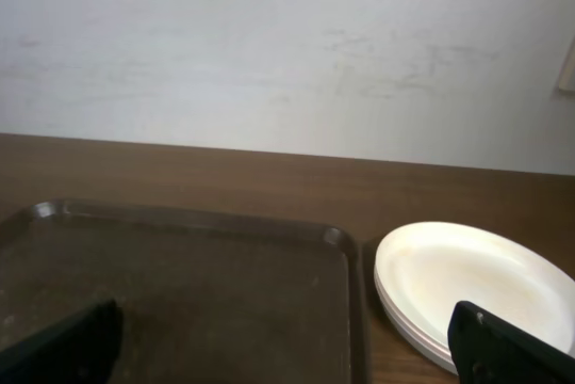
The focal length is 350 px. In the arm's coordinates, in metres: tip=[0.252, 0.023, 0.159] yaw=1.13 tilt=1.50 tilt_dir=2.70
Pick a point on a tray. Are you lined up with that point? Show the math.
Tray: at (235, 287)
Spot straight below the gripper: below the picture
Gap right in the picture ~ -0.044 m
Gap up in the picture ~ 0.185 m
Picture right, in the arm's axes = (cos(yaw), sin(yaw)) = (cos(1.13), sin(1.13)) = (0.427, 0.904)
Picture up, in the arm's axes = (-sin(yaw), cos(yaw)) = (-0.904, 0.427)
Move = gap right * picture right + gap up * picture up = -0.044 * (0.427, 0.904) + 0.185 * (-0.904, 0.427) = (-0.186, 0.039) m
Target = tip + move = (0.252, 0.023) + (-0.186, 0.039) = (0.066, 0.062) m
Length of the move = sqrt((-0.186)**2 + 0.039**2) = 0.190 m
Lined up (within 0.02 m)? 0.190 >= 0.02, so no
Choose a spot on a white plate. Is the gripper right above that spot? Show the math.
White plate: at (448, 262)
Spot straight below the gripper: below the picture
Gap right in the picture ~ 0.178 m
Gap up in the picture ~ 0.219 m
Picture right, in the arm's axes = (cos(yaw), sin(yaw)) = (cos(1.13), sin(1.13)) = (0.427, 0.904)
Picture up, in the arm's axes = (-sin(yaw), cos(yaw)) = (-0.904, 0.427)
Move = gap right * picture right + gap up * picture up = 0.178 * (0.427, 0.904) + 0.219 * (-0.904, 0.427) = (-0.122, 0.254) m
Target = tip + move = (0.252, 0.023) + (-0.122, 0.254) = (0.130, 0.277) m
Length of the move = sqrt((-0.122)**2 + 0.254**2) = 0.282 m
Lined up (within 0.02 m)? 0.282 >= 0.02, so no
